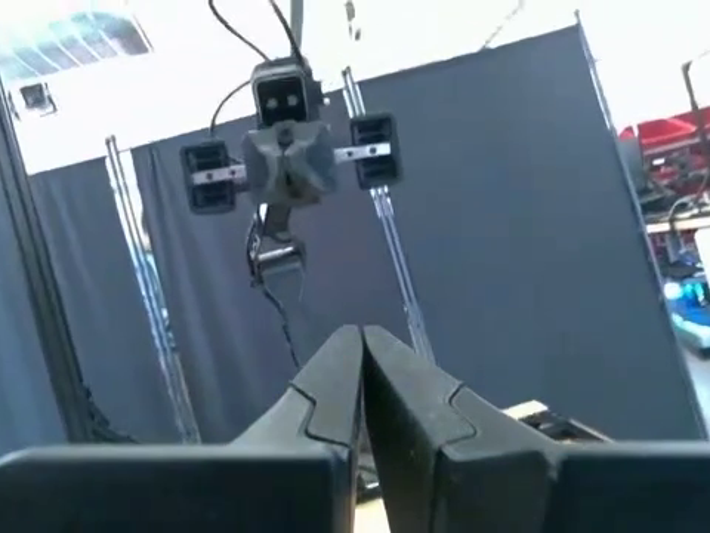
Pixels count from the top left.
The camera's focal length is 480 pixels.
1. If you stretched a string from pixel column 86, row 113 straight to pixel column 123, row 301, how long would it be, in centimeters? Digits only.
216
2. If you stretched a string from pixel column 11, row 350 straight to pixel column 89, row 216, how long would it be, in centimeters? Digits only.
49
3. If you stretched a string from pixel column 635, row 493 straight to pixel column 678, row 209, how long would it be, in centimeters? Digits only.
279
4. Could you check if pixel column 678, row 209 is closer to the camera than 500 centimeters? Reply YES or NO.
YES.
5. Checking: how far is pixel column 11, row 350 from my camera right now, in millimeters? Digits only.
1429
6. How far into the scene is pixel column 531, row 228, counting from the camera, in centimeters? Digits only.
145
